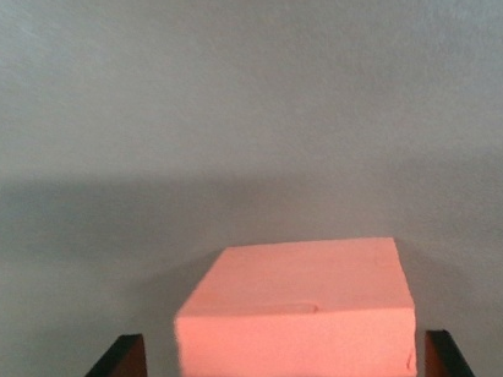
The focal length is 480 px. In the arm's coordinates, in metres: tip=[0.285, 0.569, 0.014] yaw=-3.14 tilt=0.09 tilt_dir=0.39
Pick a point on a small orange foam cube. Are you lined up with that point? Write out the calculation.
Small orange foam cube: pixel (298, 343)
Spot straight below the gripper: (287, 338)
Gap right in the picture ≈ 0.009 m
Gap up in the picture ≈ 0.022 m
Picture right, in the arm's axes = (cos(yaw), sin(yaw)) = (cos(-3.14), sin(-3.14)) = (-1.000, -0.002)
Picture up, in the arm's axes = (-sin(yaw), cos(yaw)) = (0.002, -1.000)
Move = gap right × picture right + gap up × picture up = 0.009 × (-1.000, -0.002) + 0.022 × (0.002, -1.000) = (-0.009, -0.022) m
New position = tip + move = (0.285, 0.569) + (-0.009, -0.022) = (0.276, 0.547) m
Length of the move = √((-0.009)² + (-0.022)²) = 0.024 m
Lined up (within 0.02 m)? 0.024 ≥ 0.02, so no
